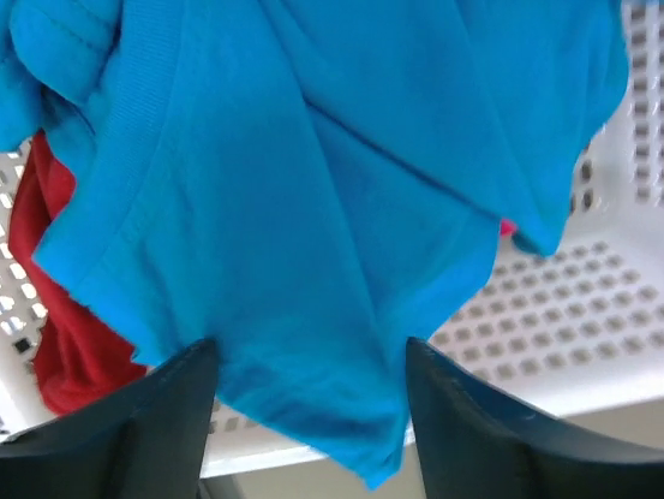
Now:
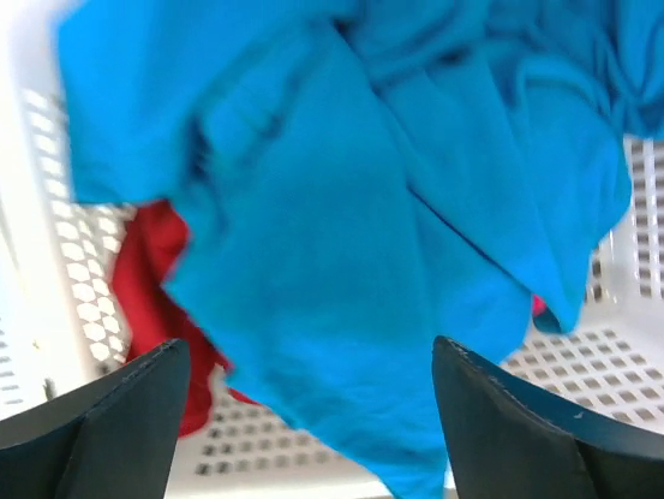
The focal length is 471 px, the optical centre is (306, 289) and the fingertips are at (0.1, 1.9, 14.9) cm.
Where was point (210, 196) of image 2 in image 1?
[83, 135]
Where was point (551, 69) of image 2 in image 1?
out of view
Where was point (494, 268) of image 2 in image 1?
[443, 195]
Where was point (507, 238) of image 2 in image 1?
[456, 158]
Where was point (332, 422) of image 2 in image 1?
[257, 395]
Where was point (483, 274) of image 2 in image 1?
[430, 204]
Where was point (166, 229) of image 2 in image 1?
[52, 179]
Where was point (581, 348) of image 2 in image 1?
[568, 266]
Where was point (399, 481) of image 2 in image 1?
[343, 455]
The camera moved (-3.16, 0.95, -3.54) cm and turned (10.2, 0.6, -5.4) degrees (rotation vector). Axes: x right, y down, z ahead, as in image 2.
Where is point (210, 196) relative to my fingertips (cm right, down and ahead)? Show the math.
Same point in image 1: (83, 135)
Lens distortion: small
Corrected for the turn = (83, 135) rotated by (-10.2, -0.6, 5.4) degrees = (98, 204)
Parallax in x = 98 − 210 = -112 px
Pixels from centre = 98 − 306 = -208 px
Depth = (focal length × move right − pixels from centre × move ahead) / parallax = (471 × (-3.16) − (-208) × (-3.54)) / (-112) = (-1488.36 − 736.32) / (-112) = -2224.68 / (-112) = 19.9 cm
Right of the camera = (x − centre x) × depth / focal length = (210 − 306) × 19.9 / 471 = -4.1 cm
Down from the camera = (y − centre y) × depth / focal length = (196 − 289) × 19.9 / 471 = -3.9 cm
From the fingertips = (right, down, depth) − fingertips = (-4.1, -3.9, 19.9) − (0.1, 1.9, 14.9) = (-4.2, -5.8, 5.0) cm
Would the fingertips close on that exact spot? no
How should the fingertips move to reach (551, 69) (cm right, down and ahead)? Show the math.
Same point in image 1: out of view, so can't triangulate
Estimated depth ≈ 21.5 cm
Right of the camera ≈ 11.4 cm
Down from the camera ≈ -10.2 cm
From the fingertips = (right, down, depth) − fingertips = (11.4, -10.2, 21.5) − (0.1, 1.9, 14.9) = (11.3, -12.1, 6.6) cm
Would the fingertips close on that exact spot? no
